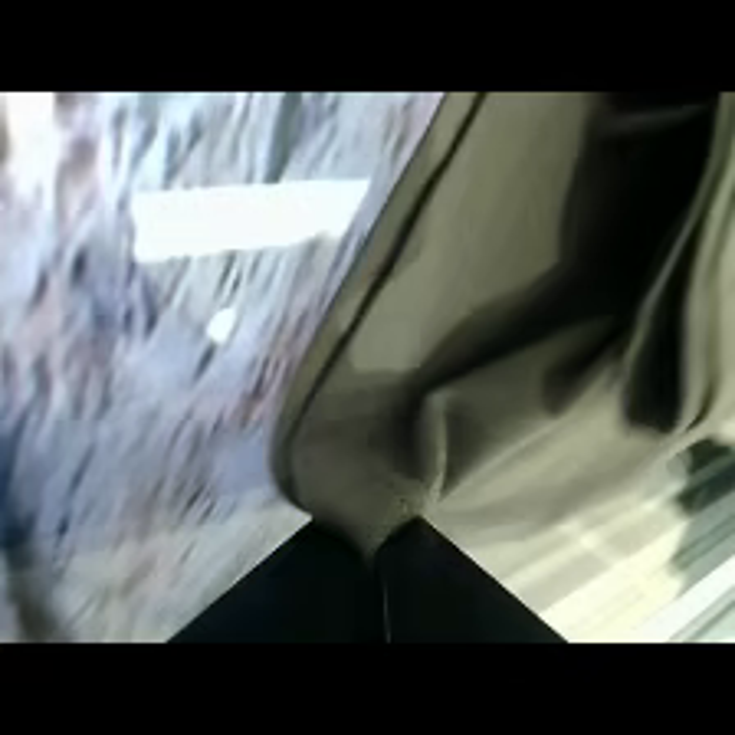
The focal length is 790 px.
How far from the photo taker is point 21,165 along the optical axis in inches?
4.08

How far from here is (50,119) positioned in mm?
103

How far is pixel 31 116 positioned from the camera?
102 mm
